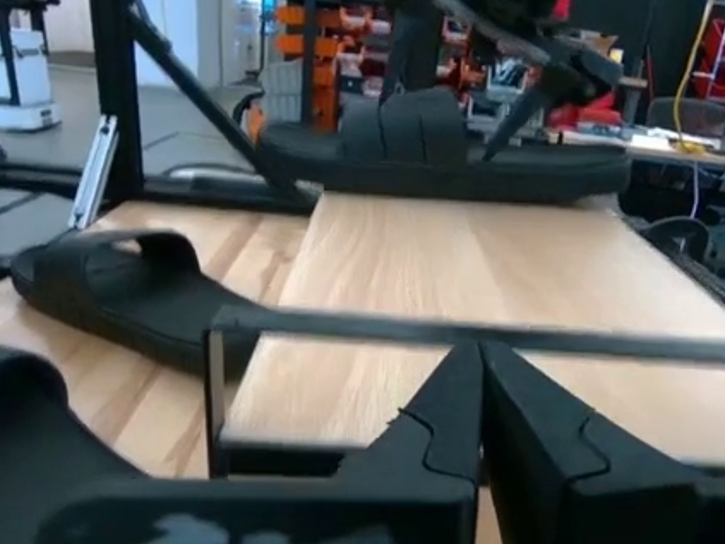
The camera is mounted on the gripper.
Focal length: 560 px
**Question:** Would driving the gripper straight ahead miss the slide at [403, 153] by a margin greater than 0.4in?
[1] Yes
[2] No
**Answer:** [1]

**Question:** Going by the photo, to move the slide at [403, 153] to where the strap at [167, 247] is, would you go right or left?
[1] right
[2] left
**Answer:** [2]

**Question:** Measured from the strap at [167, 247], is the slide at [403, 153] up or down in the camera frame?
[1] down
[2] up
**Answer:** [2]

